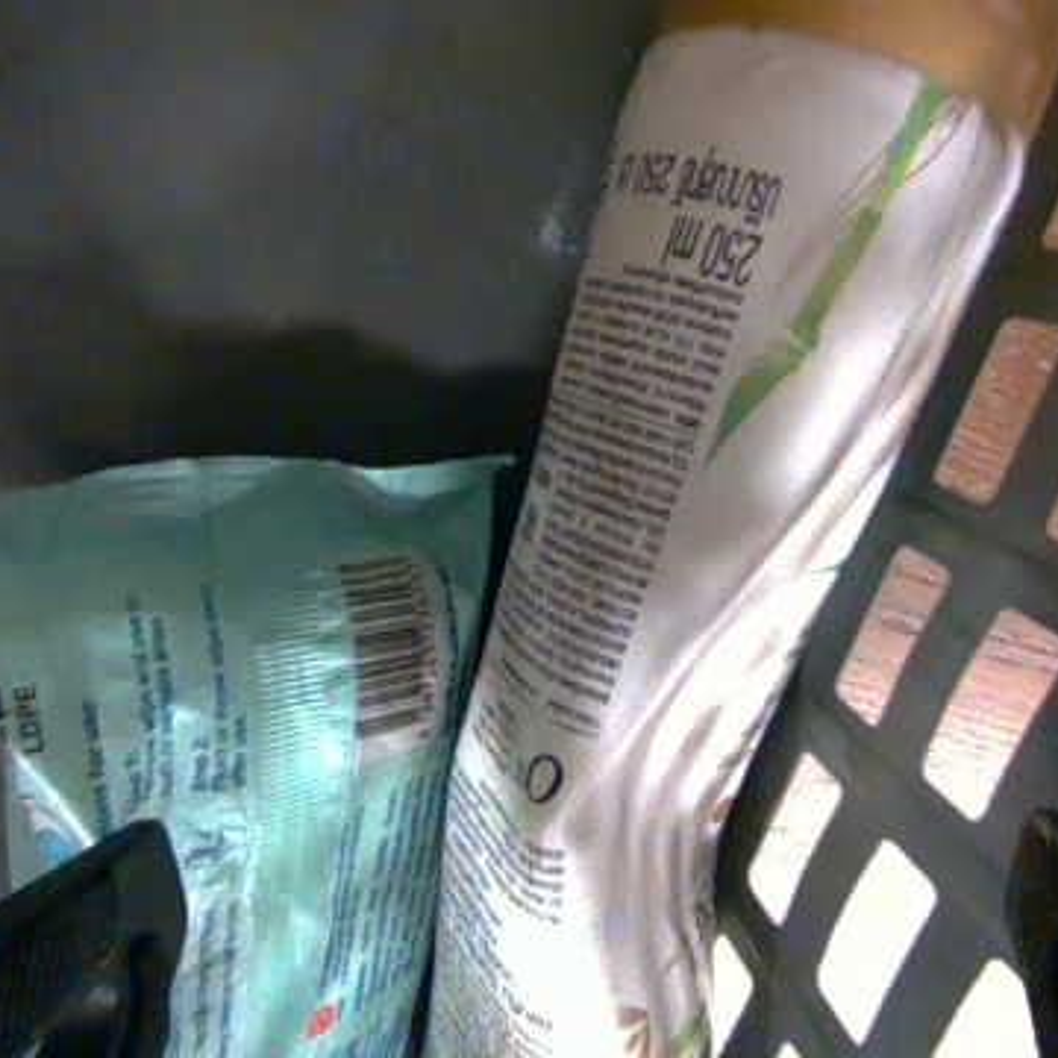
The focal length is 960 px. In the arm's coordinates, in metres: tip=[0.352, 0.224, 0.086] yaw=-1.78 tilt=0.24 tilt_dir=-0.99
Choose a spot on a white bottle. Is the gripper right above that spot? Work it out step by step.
White bottle: at (812, 177)
Going straight down, the gripper lands at: (561, 738)
Offset right in the image ≈ 0.027 m
Offset up in the image ≈ 0.067 m
Image right, in the arm's axes = (cos(yaw), sin(yaw)) = (cos(-1.78), sin(-1.78)) = (-0.208, -0.978)
Image up, in the arm's axes = (-sin(yaw), cos(yaw)) = (0.978, -0.208)
Move = offset right × image right + offset up × image up = 0.027 × (-0.208, -0.978) + 0.067 × (0.978, -0.208) = (0.060, -0.040) m
Target = tip + move = (0.352, 0.224) + (0.060, -0.040) = (0.412, 0.184) m
Distance to move = √(0.060² + (-0.040)²) = 0.072 m
Lined up (within 0.02 m)? 0.072 ≥ 0.02, so no
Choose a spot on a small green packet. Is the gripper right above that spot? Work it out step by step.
Small green packet: at (192, 621)
Going straight down, the gripper lands at: (561, 738)
Offset right in the image ≈ -0.045 m
Offset up in the image ≈ 0.015 m
Image right, in the arm's axes = (cos(yaw), sin(yaw)) = (cos(-1.78), sin(-1.78)) = (-0.208, -0.978)
Image up, in the arm's axes = (-sin(yaw), cos(yaw)) = (0.978, -0.208)
Move = offset right × image right + offset up × image up = -0.045 × (-0.208, -0.978) + 0.015 × (0.978, -0.208) = (0.024, 0.041) m
Target = tip + move = (0.352, 0.224) + (0.024, 0.041) = (0.376, 0.265) m
Distance to move = √(0.024² + 0.041²) = 0.048 m
Lined up (within 0.02 m)? 0.048 ≥ 0.02, so no
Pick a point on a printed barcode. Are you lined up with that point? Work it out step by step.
Printed barcode: at (386, 589)
Going straight down, the gripper lands at: (561, 738)
Offset right in the image ≈ -0.022 m
Offset up in the image ≈ 0.014 m
Image right, in the arm's axes = (cos(yaw), sin(yaw)) = (cos(-1.78), sin(-1.78)) = (-0.208, -0.978)
Image up, in the arm's axes = (-sin(yaw), cos(yaw)) = (0.978, -0.208)
Move = offset right × image right + offset up × image up = -0.022 × (-0.208, -0.978) + 0.014 × (0.978, -0.208) = (0.018, 0.019) m
Target = tip + move = (0.352, 0.224) + (0.018, 0.019) = (0.370, 0.243) m
Distance to move = √(0.018² + 0.019²) = 0.026 m
Lined up (within 0.02 m)? 0.026 ≥ 0.02, so no
